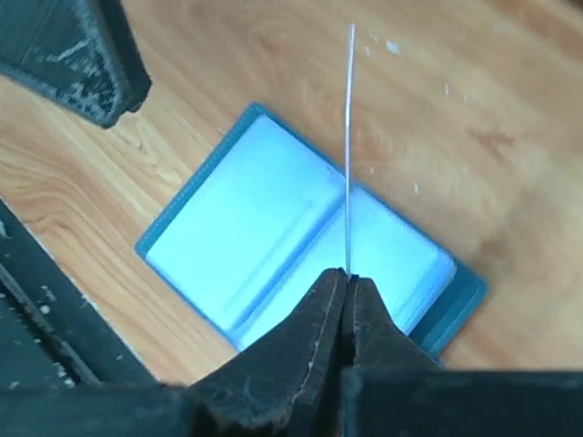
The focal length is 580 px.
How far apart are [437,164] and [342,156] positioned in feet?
0.162

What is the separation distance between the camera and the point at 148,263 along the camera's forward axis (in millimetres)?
313

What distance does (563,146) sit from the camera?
262 millimetres

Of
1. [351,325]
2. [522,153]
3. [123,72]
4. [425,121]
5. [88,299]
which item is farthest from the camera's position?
[88,299]

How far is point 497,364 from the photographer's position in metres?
0.253

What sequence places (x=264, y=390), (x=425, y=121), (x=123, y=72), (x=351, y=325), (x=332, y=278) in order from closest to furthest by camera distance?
1. (x=264, y=390)
2. (x=351, y=325)
3. (x=332, y=278)
4. (x=123, y=72)
5. (x=425, y=121)

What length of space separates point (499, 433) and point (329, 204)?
0.836 feet

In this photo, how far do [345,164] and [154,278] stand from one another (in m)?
0.120

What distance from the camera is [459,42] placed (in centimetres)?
29.1

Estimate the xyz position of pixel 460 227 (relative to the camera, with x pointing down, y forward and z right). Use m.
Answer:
(0.005, 0.271, 0.082)

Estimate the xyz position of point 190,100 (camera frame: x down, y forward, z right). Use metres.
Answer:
(-0.067, 0.340, -0.056)

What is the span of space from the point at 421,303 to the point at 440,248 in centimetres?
2.6

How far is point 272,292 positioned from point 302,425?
22.3 cm

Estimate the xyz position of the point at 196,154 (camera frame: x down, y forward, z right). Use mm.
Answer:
(-35, 331, -51)

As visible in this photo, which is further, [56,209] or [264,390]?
[56,209]

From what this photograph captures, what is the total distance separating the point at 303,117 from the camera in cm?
31.3

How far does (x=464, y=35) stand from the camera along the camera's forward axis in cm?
29.1

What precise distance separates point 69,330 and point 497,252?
23.6cm

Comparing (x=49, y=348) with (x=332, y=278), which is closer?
(x=332, y=278)

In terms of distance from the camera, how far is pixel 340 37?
316 mm

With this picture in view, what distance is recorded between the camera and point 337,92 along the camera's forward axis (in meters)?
0.309

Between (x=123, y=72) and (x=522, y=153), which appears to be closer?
(x=123, y=72)

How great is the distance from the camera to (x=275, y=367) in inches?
3.40
